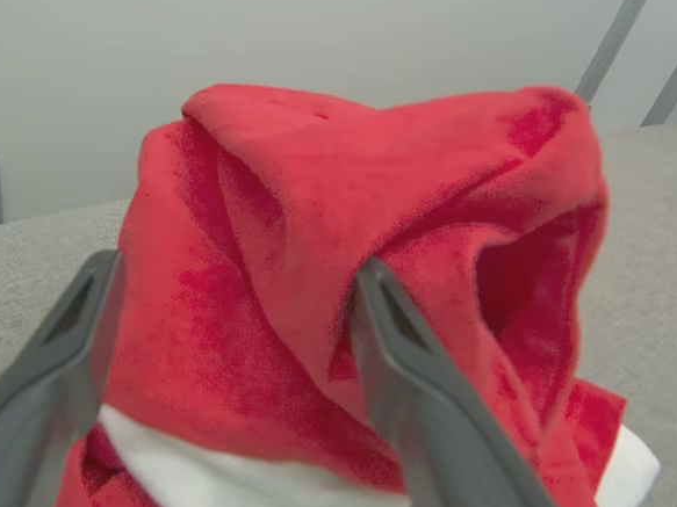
Question: Work out how far the clothing seen at (316, 210) is from point (416, 377).
Answer: It comes to 0.045 meters.

Question: How far apart are point (160, 298) and point (185, 388) in real space, point to point?
Answer: The distance is about 0.024 meters.

Question: How far is it from point (340, 304) over to point (225, 188)?
Answer: Approximately 0.056 meters.

